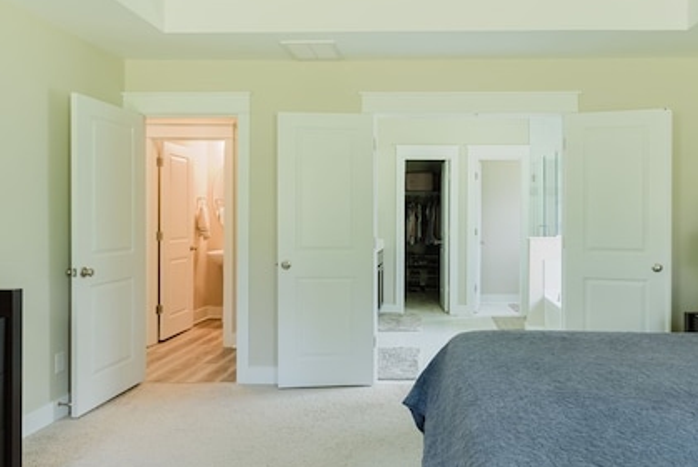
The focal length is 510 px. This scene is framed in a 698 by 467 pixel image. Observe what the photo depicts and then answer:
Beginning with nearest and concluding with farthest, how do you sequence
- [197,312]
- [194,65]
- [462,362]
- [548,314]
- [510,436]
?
[510,436]
[462,362]
[194,65]
[548,314]
[197,312]

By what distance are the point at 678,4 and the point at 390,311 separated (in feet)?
14.8

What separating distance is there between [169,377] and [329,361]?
127 centimetres

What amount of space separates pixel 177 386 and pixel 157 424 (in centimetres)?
71

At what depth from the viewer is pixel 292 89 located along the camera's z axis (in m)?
3.76

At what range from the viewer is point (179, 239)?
216 inches

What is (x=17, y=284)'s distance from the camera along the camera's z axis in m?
2.99

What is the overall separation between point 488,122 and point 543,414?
5404mm

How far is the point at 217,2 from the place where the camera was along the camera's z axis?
3.19 meters

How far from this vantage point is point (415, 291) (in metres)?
7.93

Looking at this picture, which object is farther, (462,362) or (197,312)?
(197,312)

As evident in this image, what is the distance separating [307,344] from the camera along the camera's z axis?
3685 millimetres

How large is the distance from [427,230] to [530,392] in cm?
642

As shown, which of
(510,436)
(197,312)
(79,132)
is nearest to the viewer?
(510,436)

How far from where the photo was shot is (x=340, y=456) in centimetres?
258

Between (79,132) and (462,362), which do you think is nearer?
(462,362)

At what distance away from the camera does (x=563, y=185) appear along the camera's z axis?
3.45 meters

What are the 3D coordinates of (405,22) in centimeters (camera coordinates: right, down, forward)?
(35, -126, 303)

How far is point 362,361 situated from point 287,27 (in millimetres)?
2272

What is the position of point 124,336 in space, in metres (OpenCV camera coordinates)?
(-1.50, 0.69, 3.63)

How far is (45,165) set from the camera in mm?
3166

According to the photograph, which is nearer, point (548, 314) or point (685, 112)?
point (685, 112)

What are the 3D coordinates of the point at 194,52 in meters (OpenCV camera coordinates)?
(-1.04, -1.24, 3.62)
